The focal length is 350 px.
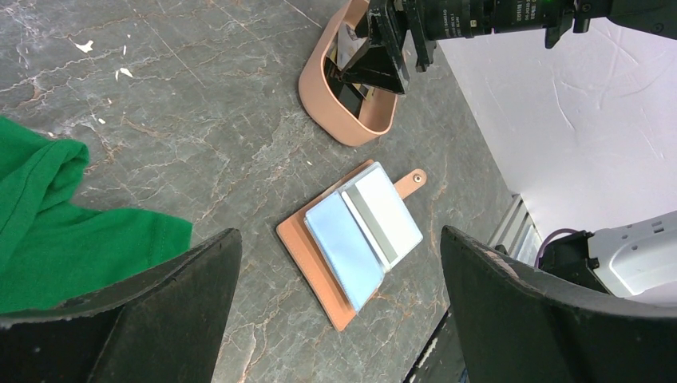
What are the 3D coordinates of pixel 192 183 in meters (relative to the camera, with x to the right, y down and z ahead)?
(-0.107, -0.006, 0.243)

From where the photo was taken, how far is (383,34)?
0.953 ft

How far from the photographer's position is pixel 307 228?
0.916ft

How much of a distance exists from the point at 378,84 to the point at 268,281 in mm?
226

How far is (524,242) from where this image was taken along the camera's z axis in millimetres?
652

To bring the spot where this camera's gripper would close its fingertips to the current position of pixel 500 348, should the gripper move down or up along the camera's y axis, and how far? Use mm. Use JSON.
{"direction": "down", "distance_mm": 23}

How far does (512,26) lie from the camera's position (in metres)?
0.28

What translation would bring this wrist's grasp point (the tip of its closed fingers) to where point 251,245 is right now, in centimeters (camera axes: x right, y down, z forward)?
(-6.7, 2.1, 11.0)

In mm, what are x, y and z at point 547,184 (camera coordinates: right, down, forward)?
(407, -16, 687)

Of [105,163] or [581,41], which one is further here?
[581,41]

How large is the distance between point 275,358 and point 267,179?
0.449 ft

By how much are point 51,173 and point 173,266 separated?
12.4cm

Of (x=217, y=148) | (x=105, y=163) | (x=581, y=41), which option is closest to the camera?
(x=105, y=163)

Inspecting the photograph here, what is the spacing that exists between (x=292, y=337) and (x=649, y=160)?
0.66 m

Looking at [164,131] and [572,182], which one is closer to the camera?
[164,131]

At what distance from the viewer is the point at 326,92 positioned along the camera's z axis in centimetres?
31.4

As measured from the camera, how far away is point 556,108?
630mm

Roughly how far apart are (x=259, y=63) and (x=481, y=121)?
0.53 metres

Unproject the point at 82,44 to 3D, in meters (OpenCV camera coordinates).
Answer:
(-0.168, -0.096, 0.220)

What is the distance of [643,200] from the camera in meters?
0.60

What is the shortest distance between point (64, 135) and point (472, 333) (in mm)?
235

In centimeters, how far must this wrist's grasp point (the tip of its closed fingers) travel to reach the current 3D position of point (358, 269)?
16.6

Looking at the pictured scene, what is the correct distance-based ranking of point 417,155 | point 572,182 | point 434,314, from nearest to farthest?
point 434,314, point 417,155, point 572,182

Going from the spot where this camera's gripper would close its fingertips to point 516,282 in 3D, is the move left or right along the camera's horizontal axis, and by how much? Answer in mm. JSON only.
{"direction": "right", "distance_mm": 45}

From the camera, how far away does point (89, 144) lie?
0.20 m

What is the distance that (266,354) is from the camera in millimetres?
241
